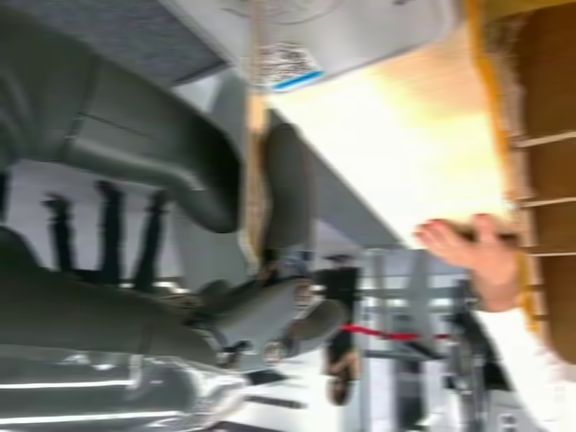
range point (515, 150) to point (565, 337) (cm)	12.3
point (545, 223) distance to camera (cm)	14.1
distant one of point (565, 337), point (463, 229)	point (463, 229)
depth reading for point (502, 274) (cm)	52.1
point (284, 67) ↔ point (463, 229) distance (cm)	42.2
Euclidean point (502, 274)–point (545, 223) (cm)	43.0
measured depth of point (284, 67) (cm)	14.9
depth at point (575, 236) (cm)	13.6
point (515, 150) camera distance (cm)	11.3
